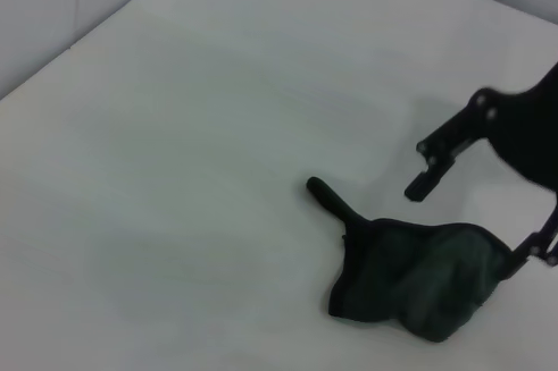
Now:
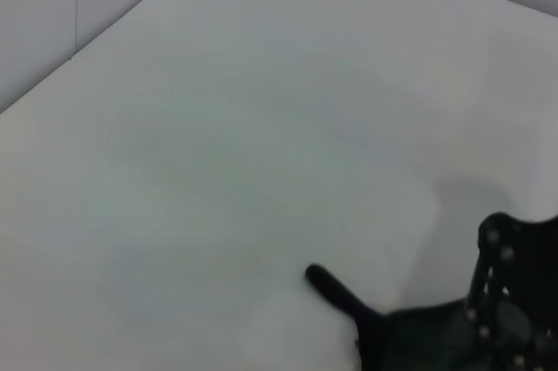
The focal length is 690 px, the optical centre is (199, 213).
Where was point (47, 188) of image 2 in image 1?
[44, 174]
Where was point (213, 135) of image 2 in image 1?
[206, 126]
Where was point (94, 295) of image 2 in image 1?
[88, 277]
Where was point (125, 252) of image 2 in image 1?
[119, 237]
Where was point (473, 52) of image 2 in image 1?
[461, 52]
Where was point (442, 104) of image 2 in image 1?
[429, 102]
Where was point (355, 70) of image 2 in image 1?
[346, 67]
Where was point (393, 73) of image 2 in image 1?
[383, 70]
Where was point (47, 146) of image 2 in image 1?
[45, 133]
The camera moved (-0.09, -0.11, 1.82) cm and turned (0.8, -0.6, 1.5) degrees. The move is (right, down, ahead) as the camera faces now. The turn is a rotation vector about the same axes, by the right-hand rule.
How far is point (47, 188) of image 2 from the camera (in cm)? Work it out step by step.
Match in image 1: (44, 174)
Lens distortion: small
Without the rotation = (44, 174) rotated by (-0.8, 0.6, -1.5) degrees = (51, 188)
Shift in x = 51 - 47 = 4 px, too small to triangulate
Depth by eye: about 46.9 cm
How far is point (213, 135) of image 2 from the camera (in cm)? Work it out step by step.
Match in image 1: (206, 126)
Lens distortion: small
Without the rotation = (206, 126) rotated by (-0.8, 0.6, -1.5) degrees = (211, 136)
Shift in x = 211 - 213 = -2 px, too small to triangulate
Depth by eye: about 53.3 cm
